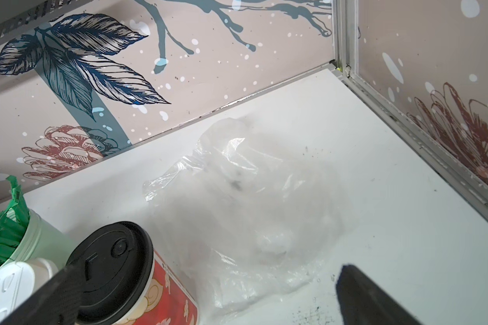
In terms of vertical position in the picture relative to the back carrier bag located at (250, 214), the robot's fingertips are further down.
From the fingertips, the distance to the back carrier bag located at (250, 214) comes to 350 millimetres.
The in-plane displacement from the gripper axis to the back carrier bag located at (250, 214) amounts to 65 millimetres to the right and 220 millimetres down.
